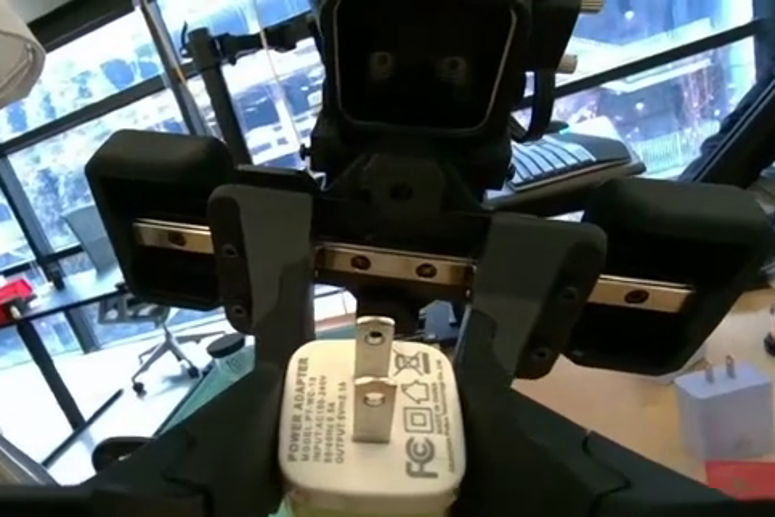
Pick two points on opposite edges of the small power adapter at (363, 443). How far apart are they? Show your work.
Physical size: about 3.2 cm
Edges: (279, 443), (464, 443)
Size in pixels = 464 - 279 = 185 px
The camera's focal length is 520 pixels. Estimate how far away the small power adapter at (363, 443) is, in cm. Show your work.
Depth = focal length * physical size / size in pixels = 520 * 3.2 / 185 = 9.0 cm
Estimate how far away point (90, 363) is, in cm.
388.5
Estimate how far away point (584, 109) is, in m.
2.946
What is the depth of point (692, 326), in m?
0.154
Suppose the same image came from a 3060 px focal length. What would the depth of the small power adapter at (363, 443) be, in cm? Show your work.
Depth = focal length * physical size / size in pixels = 3060 * 3.2 / 185 = 52.9 cm
